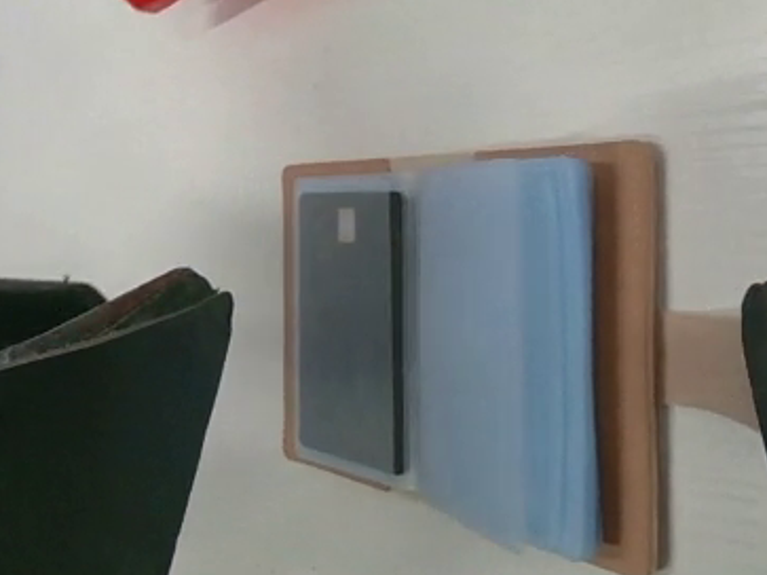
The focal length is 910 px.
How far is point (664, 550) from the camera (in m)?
0.215
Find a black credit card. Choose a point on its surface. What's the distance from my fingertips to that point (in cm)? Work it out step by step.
Where the fingertips would meet: pixel (480, 301), depth ~ 14.9 cm
Black credit card: pixel (349, 223), depth ~ 29.9 cm
Ahead = object depth - fingertip depth = 29.9 - 14.9 = 15.0 cm
Right of the fingertips ~ -4.5 cm
Down from the fingertips ~ -0.7 cm
Distance = sqrt(ahead**2 + right**2 + down**2) = sqrt(15.0**2 + (-4.5)**2 + (-0.7)**2) = 15.7 cm
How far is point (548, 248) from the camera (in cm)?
23.3
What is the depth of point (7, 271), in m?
0.566
